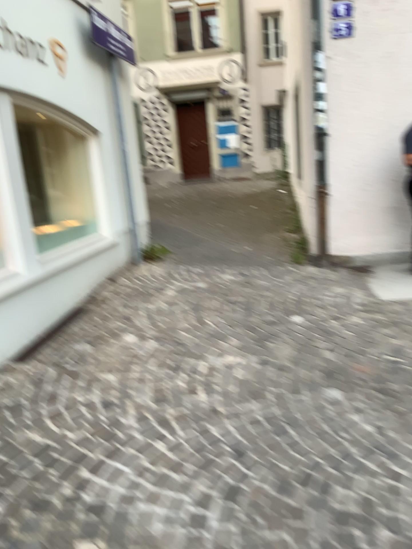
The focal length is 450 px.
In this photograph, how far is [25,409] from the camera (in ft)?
8.57

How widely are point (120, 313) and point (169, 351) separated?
0.92 metres

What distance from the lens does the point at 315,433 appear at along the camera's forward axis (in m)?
2.33

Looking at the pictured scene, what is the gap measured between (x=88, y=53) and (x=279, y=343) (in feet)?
11.7

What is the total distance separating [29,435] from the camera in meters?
2.38

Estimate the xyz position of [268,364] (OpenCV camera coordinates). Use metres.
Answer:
(0.42, 0.60, 3.03)

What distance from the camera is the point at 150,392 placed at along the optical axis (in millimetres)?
2735

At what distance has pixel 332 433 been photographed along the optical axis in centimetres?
233

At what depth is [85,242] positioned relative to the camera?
4.65 metres

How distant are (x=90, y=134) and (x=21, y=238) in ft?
5.86

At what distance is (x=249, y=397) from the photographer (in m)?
2.68

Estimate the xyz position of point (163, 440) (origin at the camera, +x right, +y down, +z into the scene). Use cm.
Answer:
(-22, 84, 231)

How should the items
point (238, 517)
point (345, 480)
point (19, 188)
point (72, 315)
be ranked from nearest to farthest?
point (238, 517), point (345, 480), point (19, 188), point (72, 315)

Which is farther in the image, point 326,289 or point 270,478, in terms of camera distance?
point 326,289

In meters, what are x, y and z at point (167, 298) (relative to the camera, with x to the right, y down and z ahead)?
(-0.37, 0.23, 4.34)

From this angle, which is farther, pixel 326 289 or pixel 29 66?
pixel 326 289

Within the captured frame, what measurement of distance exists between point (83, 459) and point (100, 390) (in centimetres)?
61

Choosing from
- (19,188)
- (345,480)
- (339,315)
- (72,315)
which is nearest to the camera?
(345,480)

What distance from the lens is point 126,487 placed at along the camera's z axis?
6.60 ft

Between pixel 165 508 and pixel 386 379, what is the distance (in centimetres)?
160

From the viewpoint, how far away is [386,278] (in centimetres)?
461

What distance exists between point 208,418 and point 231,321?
1.33 metres

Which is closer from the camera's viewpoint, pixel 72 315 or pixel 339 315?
pixel 339 315
